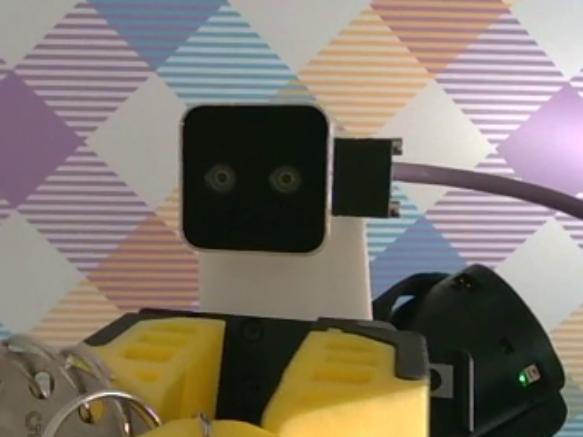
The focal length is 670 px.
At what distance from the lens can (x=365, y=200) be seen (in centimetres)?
18.9

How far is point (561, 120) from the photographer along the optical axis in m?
0.643

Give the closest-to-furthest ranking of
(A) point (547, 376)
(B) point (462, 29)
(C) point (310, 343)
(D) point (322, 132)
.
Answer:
(C) point (310, 343), (D) point (322, 132), (A) point (547, 376), (B) point (462, 29)

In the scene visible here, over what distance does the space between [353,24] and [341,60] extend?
3.2 cm

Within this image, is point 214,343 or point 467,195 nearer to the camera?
point 214,343

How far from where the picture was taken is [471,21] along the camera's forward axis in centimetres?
61.1

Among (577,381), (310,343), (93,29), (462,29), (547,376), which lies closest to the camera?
(310,343)

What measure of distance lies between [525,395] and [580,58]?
468 mm

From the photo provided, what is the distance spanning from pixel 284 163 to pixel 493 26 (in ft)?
1.613

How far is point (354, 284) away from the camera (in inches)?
7.74

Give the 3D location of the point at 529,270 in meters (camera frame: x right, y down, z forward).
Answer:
(0.222, 0.049, 0.669)

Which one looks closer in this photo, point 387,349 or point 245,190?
point 387,349

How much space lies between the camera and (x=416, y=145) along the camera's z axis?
62.8cm

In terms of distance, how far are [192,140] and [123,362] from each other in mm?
82

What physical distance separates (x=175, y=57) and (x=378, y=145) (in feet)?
1.410

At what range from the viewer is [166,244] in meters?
0.609

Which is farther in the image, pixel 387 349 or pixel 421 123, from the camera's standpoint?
pixel 421 123

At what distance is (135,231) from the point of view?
60.2 centimetres

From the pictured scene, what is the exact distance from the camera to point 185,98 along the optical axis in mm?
587

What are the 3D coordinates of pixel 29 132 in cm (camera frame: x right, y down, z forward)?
(-23.1, -7.7, 57.0)

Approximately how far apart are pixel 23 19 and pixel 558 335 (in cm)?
58.0

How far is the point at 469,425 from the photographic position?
0.179 m

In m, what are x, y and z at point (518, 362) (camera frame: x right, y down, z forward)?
(0.079, 0.050, 0.247)
